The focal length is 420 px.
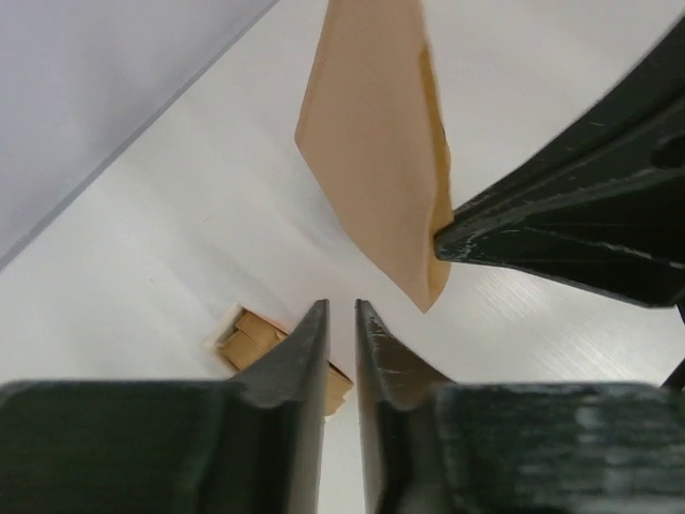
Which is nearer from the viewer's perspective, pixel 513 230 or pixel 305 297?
pixel 513 230

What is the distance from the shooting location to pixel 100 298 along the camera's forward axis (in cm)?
55.6

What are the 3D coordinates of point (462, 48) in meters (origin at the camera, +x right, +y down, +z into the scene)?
(0.157, -0.285, 0.559)

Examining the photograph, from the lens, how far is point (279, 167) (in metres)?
0.560

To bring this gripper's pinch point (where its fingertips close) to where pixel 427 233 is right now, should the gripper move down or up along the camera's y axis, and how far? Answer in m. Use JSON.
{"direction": "up", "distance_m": 0.027}

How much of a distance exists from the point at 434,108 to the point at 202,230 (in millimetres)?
482

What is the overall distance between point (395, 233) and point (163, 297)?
1.508 ft

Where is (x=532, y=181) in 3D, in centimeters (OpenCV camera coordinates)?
(5.8, -2.4, 12.9)

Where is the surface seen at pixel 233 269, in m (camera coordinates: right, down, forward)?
(-0.144, 0.011, 0.537)

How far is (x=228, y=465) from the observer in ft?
0.127

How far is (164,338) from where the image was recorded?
530mm

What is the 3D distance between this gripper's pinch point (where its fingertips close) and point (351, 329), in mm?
353

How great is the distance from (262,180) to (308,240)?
0.108m

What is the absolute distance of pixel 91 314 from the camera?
0.553 m

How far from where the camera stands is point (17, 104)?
1.584 ft

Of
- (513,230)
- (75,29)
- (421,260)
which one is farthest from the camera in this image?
(75,29)

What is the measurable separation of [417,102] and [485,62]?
499mm

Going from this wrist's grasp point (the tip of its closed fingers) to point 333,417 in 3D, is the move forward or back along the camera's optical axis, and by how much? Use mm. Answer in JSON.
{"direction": "forward", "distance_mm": 327}

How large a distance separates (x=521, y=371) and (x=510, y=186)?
1.247ft

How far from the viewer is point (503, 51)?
549mm

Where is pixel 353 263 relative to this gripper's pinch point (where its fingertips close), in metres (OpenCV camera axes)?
(0.011, -0.013, 0.365)

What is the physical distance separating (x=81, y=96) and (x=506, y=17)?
56.9 centimetres

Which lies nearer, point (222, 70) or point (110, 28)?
point (110, 28)

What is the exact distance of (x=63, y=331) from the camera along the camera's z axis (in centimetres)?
55.3

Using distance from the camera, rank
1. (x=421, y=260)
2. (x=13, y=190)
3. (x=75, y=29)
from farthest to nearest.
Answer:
(x=13, y=190) → (x=75, y=29) → (x=421, y=260)

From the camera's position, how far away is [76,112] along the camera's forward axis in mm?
539

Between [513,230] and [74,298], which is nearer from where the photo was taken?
[513,230]
